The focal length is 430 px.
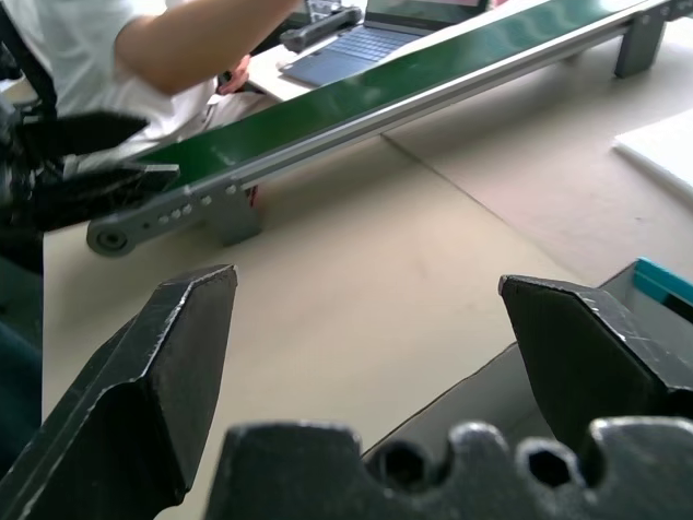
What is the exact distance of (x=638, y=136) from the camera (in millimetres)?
383

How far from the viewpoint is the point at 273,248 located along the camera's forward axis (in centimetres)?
39.8

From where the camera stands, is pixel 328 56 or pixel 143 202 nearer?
pixel 143 202

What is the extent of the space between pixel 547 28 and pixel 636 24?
82 mm

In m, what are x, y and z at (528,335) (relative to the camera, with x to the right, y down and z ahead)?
(0.039, 0.016, 0.093)

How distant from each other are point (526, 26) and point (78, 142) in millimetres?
405

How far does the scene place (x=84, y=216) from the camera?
301mm

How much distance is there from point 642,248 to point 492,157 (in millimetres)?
160

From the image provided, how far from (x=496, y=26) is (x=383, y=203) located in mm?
205

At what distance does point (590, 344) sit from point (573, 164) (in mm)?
370

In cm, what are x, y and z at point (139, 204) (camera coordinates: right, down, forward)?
(-15.6, -4.2, 32.1)

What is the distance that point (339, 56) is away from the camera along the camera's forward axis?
736 millimetres

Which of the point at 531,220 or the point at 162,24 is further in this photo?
the point at 162,24

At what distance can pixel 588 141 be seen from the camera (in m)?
0.40

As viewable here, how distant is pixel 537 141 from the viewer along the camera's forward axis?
16.62 inches

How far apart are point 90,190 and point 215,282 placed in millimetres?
261

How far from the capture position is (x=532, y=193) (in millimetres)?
375

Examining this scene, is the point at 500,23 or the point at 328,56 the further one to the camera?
the point at 328,56

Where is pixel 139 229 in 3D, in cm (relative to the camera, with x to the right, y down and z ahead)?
(-16.3, -2.4, 33.6)

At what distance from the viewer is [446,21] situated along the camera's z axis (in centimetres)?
68.6

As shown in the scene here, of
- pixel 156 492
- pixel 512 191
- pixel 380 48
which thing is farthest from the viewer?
pixel 380 48

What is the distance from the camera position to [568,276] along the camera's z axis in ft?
1.01

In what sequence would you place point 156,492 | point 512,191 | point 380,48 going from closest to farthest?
1. point 156,492
2. point 512,191
3. point 380,48
